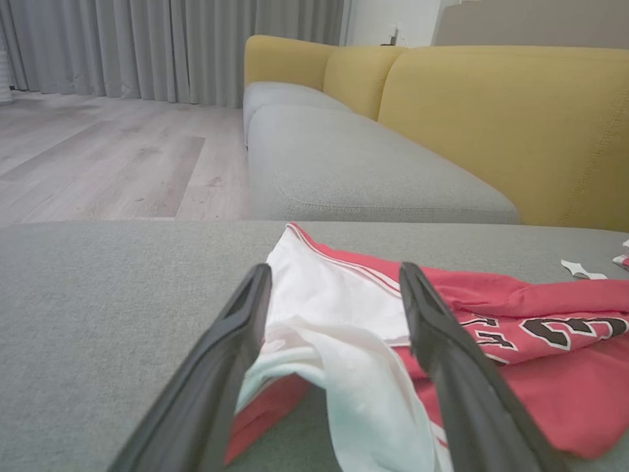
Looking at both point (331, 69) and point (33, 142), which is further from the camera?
point (331, 69)

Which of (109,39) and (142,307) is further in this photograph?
(109,39)

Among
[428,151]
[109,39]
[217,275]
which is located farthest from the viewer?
[109,39]

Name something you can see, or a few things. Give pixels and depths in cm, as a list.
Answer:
- jersey [571,368]: 20.3 cm

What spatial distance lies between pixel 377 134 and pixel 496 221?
528 millimetres

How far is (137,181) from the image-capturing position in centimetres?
140.2

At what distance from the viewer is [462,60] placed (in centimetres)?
98.9

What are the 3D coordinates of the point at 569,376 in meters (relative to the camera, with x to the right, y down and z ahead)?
(0.173, 0.095, 0.197)

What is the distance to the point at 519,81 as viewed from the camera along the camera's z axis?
759 mm

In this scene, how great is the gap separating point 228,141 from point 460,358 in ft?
7.373

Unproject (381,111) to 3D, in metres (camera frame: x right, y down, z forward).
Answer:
(0.323, -0.602, 1.550)

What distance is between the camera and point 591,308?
9.80 inches

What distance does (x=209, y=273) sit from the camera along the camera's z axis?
0.283 metres

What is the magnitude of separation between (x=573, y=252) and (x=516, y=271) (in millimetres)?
144

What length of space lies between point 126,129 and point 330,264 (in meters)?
2.310

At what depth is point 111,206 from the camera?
1174 mm

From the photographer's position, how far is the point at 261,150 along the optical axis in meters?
0.883

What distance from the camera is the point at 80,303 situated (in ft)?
0.787
